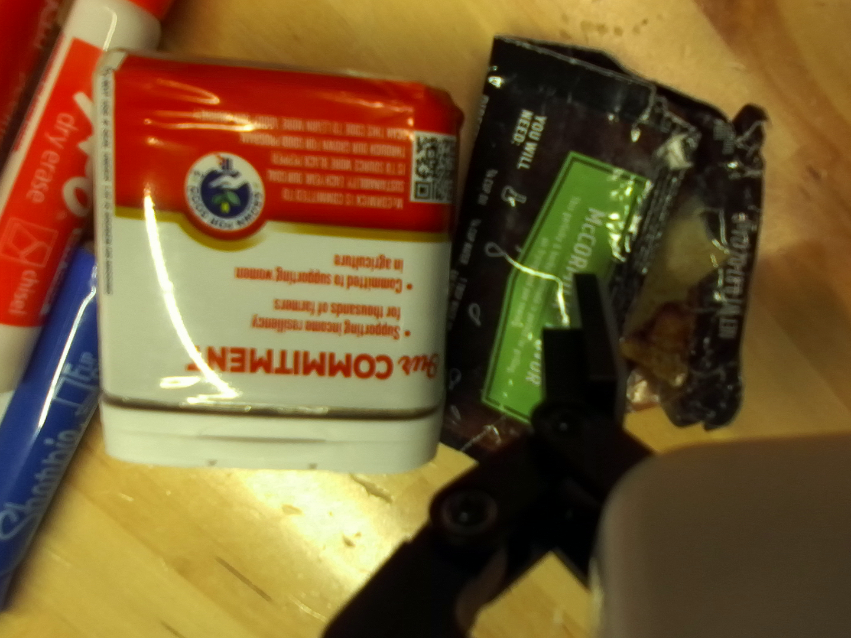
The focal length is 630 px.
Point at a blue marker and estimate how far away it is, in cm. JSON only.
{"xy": [53, 404], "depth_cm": 15.1}
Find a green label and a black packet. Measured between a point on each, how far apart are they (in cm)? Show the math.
Green label: pixel (588, 213), depth ≈ 15.1 cm
Black packet: pixel (616, 171), depth ≈ 14.9 cm
Offset in the image plane ≈ 1.1 cm
Depth offset = 15.1 − 14.9 = 0.2 cm
Total distance = √(offset in the image plane² + depth offset²) = √(1.1² + 0.2²) = 1.1 cm
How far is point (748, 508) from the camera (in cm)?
7.0
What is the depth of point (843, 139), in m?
0.172
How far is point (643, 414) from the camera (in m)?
0.183
